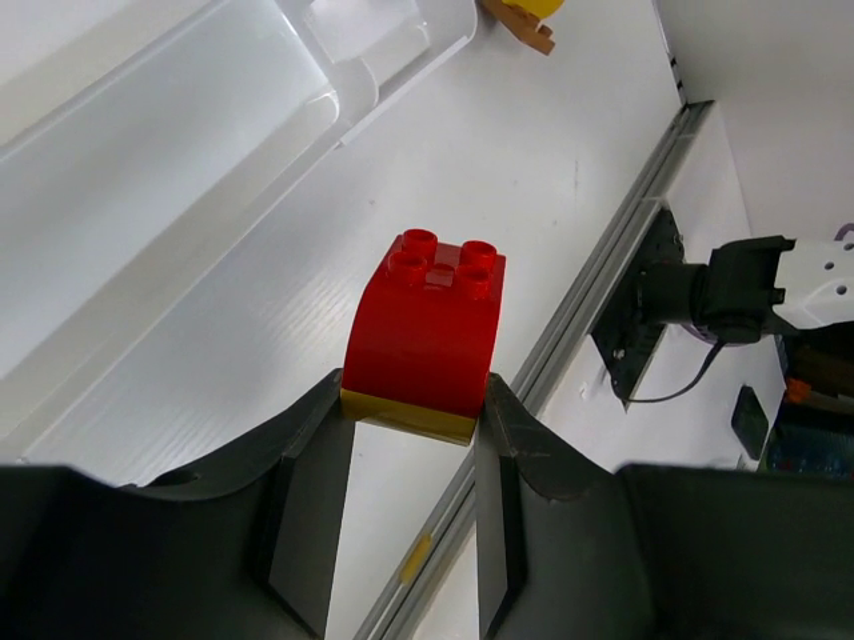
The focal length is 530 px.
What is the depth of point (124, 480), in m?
0.246
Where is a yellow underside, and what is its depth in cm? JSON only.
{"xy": [363, 407], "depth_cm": 12.2}
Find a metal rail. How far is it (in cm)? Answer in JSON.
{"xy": [392, 619], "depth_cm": 37.3}
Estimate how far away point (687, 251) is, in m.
0.627
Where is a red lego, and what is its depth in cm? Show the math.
Location: (424, 326)
Endpoints: (356, 319), (493, 346)
Apparent size = sqrt((493 - 356)**2 + (346 - 319)**2) = 140 px
True size ~ 3.1 cm
Distance from the camera = focal length * true size / apparent size = 530 * 3.1 / 140 = 11.7 cm
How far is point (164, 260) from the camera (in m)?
0.248
